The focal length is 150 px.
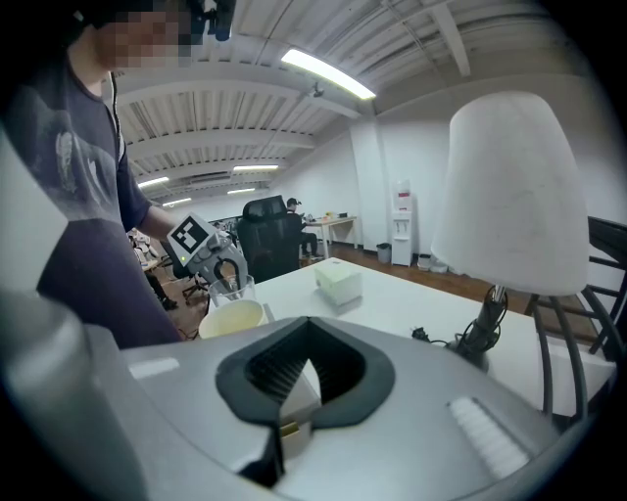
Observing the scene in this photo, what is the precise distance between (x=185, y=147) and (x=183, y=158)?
1.112 metres

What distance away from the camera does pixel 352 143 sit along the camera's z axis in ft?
8.242

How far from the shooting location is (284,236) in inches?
42.75

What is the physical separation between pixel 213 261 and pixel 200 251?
3.3cm

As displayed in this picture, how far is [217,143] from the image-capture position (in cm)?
229.7

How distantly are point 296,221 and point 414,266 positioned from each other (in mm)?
2057

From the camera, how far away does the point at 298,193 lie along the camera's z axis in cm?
458.4

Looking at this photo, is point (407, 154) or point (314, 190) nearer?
point (407, 154)

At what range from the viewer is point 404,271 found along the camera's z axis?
1.980 meters

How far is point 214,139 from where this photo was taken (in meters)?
2.234

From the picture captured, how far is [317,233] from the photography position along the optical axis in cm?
393.3

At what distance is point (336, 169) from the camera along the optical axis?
3.251 m

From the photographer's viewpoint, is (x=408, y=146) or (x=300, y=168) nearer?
(x=408, y=146)

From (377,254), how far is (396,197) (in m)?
1.032

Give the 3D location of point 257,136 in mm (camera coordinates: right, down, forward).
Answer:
(-1142, -2359, 2688)

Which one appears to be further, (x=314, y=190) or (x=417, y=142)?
(x=314, y=190)

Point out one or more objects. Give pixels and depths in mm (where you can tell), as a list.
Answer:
- mug (230, 318): 197 mm
- glass (233, 287)

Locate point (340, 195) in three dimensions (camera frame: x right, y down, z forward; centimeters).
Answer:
(72.8, -118.2, 336.9)
